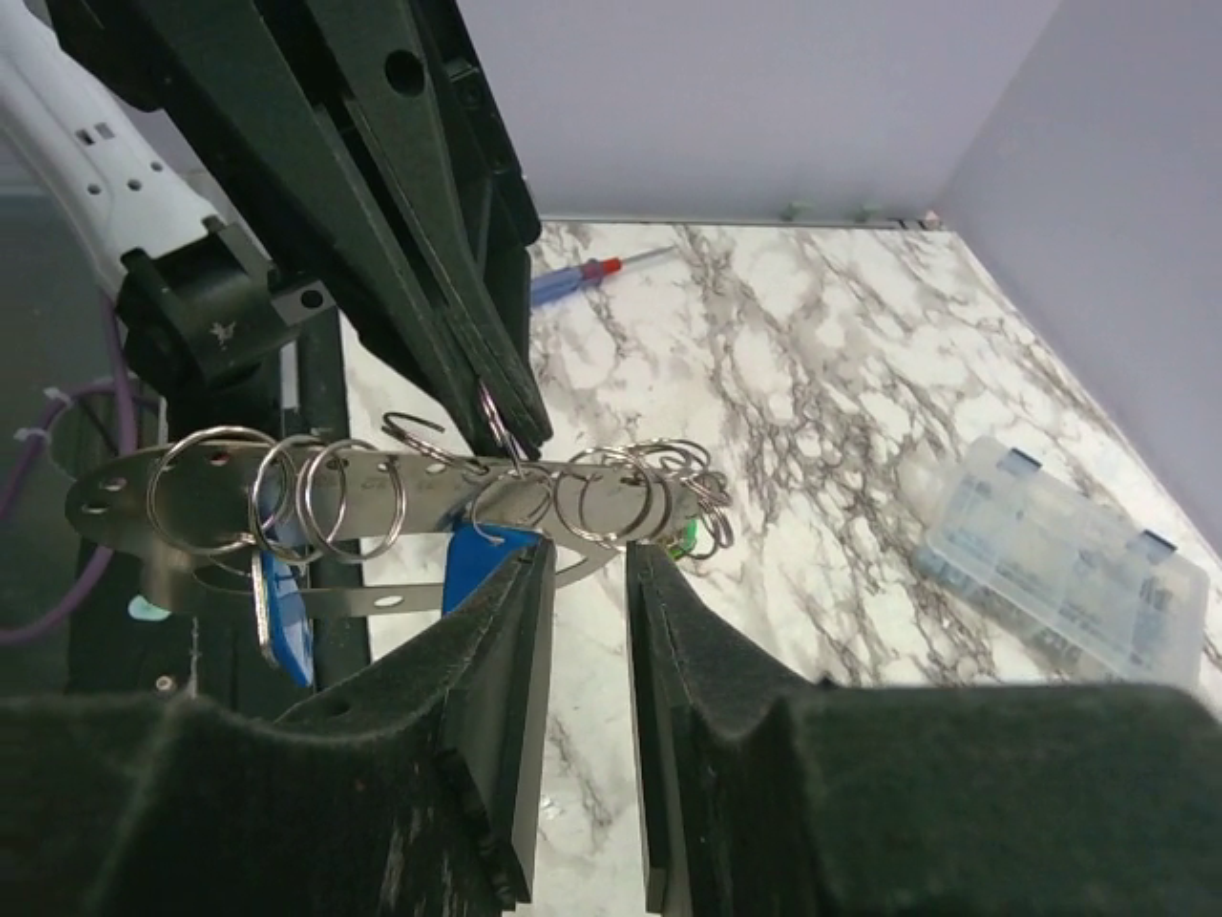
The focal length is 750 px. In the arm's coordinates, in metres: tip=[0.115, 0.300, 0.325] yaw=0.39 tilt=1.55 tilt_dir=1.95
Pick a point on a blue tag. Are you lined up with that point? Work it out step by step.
Blue tag: at (472, 558)
Spot straight below the gripper: (469, 868)
Error right in the image: about -0.021 m
Error up in the image: about 0.006 m
Image right, in the arm's axes = (cos(yaw), sin(yaw)) = (cos(0.39), sin(0.39)) = (0.925, 0.380)
Image up, in the arm's axes = (-sin(yaw), cos(yaw)) = (-0.380, 0.925)
Move = error right * image right + error up * image up = -0.021 * (0.925, 0.380) + 0.006 * (-0.380, 0.925) = (-0.022, -0.002) m
New position = tip + move = (0.115, 0.300) + (-0.022, -0.002) = (0.093, 0.298) m
Distance to move = sqrt((-0.022)^2 + (-0.002)^2) = 0.022 m
Lined up (within 0.02 m)? 0.022 >= 0.02, so no
